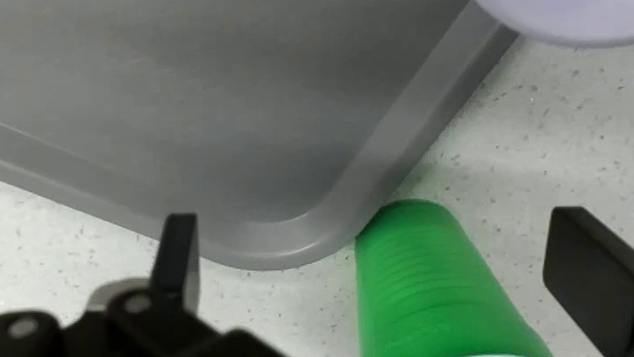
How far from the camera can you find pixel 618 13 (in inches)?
7.13

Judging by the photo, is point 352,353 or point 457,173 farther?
point 352,353

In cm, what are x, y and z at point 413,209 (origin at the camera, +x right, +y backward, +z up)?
(4.8, -33.8, -1.6)

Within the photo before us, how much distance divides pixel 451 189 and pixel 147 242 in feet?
0.537

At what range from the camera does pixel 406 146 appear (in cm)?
31.1

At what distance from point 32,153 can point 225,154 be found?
0.304ft

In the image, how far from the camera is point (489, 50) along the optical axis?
0.294m

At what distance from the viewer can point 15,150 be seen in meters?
0.295

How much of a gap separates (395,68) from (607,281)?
0.579ft

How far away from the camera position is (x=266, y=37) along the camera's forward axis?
0.931ft

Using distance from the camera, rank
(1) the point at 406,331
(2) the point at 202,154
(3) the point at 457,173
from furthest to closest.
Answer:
(3) the point at 457,173 → (2) the point at 202,154 → (1) the point at 406,331

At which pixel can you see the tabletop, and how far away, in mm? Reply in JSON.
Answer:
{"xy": [281, 321], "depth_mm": 389}

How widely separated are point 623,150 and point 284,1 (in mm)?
190

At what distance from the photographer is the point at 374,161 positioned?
31.9 centimetres

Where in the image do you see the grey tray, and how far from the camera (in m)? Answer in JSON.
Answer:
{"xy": [76, 27], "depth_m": 0.271}

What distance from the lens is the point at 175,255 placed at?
132mm

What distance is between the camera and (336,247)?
33.8cm

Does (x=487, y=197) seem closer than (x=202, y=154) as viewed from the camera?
No

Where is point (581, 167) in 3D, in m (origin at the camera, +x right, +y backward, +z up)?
(0.133, -0.346, 0.006)

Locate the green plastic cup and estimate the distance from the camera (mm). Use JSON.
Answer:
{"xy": [431, 277], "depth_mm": 287}
